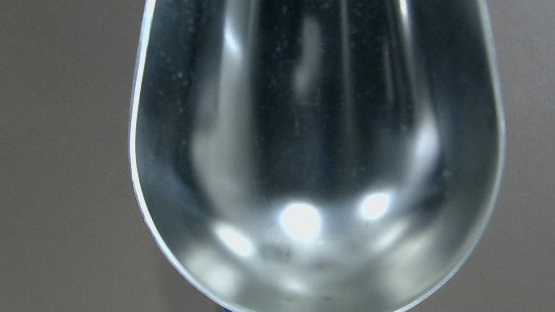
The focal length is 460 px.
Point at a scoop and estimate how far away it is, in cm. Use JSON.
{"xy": [316, 140], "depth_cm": 14.5}
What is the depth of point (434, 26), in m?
0.147
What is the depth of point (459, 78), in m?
0.149
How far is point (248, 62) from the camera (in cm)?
14.4
